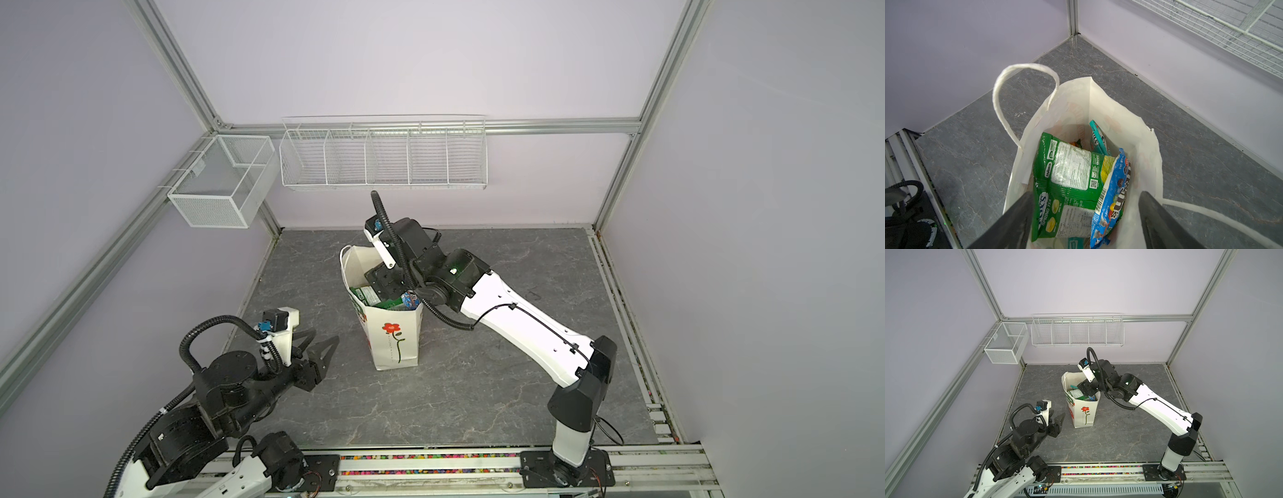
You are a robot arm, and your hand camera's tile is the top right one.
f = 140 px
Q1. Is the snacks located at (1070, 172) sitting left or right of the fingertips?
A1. left

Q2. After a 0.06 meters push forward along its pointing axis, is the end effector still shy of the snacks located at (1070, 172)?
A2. yes

